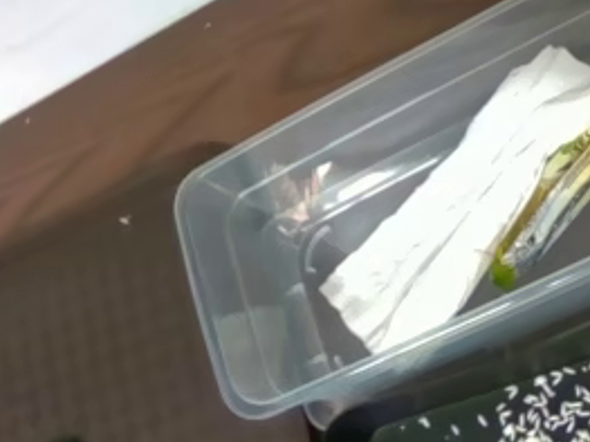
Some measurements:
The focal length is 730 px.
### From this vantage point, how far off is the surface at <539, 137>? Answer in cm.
It's about 36.7 centimetres away.

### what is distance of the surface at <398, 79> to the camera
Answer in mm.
That's 368 millimetres.

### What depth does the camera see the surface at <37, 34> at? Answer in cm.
Around 55.2 centimetres.

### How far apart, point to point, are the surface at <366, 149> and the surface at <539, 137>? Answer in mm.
About 100 millimetres, straight-line.

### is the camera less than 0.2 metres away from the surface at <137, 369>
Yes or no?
No.

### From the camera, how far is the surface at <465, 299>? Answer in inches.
It's roughly 15.1 inches from the lens.

